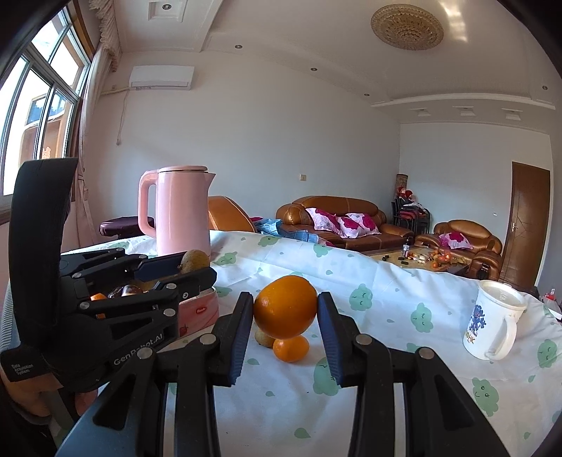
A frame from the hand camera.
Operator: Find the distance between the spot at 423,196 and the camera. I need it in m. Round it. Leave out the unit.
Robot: 3.63
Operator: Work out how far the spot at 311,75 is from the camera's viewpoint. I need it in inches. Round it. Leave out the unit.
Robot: 102
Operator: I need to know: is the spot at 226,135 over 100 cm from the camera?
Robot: Yep.
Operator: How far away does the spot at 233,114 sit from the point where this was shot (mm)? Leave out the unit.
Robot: 2313
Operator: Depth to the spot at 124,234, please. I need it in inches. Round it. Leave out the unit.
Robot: 63
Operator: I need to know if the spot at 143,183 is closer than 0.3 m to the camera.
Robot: Nope.
